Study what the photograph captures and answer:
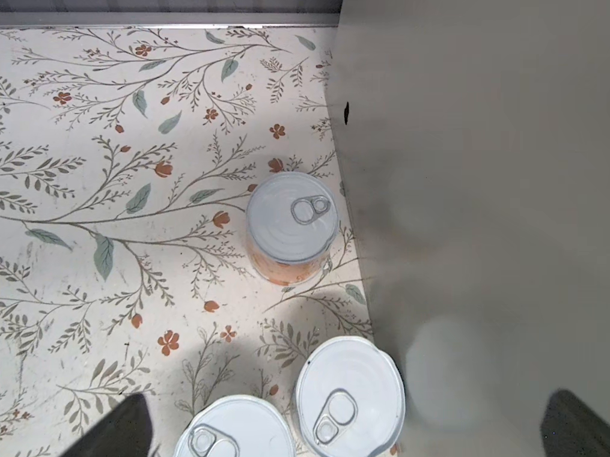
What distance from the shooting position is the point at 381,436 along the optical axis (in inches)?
10.90

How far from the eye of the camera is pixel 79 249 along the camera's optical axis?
369 mm

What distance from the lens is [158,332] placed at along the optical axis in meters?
0.35

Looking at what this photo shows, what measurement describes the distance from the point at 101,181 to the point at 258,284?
0.17 meters

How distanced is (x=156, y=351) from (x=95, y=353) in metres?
0.04

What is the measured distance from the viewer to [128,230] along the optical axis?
37.8 cm

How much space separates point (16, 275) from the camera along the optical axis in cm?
35.8

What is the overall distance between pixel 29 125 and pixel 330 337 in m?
0.34

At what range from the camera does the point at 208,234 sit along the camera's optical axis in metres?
0.38

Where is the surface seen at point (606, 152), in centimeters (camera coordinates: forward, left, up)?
(10.7, -8.7, 2.0)

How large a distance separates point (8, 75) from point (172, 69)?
0.507 feet

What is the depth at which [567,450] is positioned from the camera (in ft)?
0.28

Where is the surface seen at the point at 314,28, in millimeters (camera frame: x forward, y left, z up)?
(488, -13, 236)

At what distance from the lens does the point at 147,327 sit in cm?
35.0

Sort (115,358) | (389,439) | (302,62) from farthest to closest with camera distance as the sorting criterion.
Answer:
(302,62), (115,358), (389,439)

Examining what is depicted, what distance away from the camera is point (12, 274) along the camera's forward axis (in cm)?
35.8

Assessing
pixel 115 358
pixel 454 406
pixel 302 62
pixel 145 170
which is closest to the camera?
pixel 454 406

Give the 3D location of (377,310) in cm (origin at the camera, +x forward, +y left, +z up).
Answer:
(34.3, -6.3, -6.3)

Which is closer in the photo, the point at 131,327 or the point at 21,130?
the point at 131,327

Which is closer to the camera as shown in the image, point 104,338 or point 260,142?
point 104,338

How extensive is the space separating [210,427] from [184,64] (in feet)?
1.13

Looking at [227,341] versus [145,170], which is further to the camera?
[145,170]

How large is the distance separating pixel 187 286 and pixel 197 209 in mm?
68
